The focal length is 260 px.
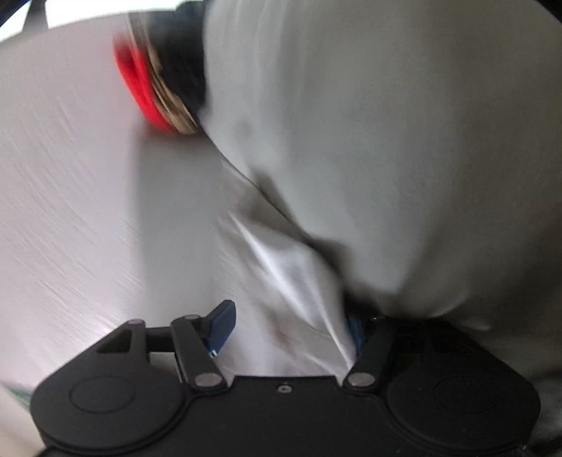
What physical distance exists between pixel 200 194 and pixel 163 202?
89mm

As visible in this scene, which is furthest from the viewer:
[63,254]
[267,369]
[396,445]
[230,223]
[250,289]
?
[63,254]

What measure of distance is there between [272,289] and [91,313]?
32.50 inches

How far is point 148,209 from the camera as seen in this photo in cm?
51.3

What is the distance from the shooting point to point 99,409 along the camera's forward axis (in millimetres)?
37

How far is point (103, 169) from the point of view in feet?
1.70

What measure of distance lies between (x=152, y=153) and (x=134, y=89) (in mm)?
153

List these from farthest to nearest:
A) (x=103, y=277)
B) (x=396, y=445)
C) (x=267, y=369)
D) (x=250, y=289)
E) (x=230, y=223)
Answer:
(x=103, y=277) > (x=230, y=223) > (x=250, y=289) > (x=267, y=369) > (x=396, y=445)

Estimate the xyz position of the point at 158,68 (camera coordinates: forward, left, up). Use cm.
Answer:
(26.7, 17.9, 24.6)

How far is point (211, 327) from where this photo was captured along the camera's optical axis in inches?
3.46

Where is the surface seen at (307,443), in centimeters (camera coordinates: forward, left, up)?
(3.9, -0.4, -3.7)

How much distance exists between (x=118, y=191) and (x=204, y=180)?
0.30 m

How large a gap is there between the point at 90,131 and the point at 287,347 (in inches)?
25.24

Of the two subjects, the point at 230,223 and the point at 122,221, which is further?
the point at 122,221

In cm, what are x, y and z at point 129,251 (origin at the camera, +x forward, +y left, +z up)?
(67.2, 47.2, -1.6)

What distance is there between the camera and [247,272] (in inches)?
15.17

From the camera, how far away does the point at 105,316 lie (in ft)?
2.47

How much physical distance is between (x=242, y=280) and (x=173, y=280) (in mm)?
289

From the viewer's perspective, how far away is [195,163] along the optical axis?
460 millimetres

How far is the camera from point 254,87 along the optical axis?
0.460ft

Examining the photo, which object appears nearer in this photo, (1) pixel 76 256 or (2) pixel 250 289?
(2) pixel 250 289

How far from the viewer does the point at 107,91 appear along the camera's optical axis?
0.42 meters

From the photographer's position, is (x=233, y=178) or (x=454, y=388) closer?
(x=454, y=388)
